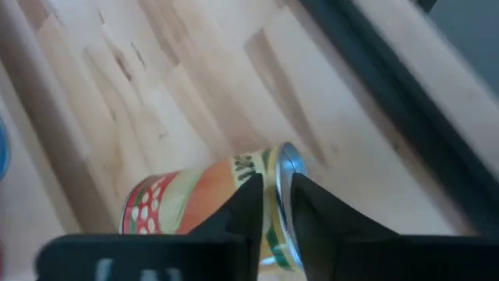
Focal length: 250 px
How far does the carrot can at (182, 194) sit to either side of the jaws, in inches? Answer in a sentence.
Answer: The left/right displacement of the carrot can at (182, 194) relative to the tool tip is 1.8 in left.
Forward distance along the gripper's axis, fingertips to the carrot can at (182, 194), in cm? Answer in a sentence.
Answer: Projected onto the approach axis, the distance from the fingertips to the carrot can at (182, 194) comes to 1.7 cm.
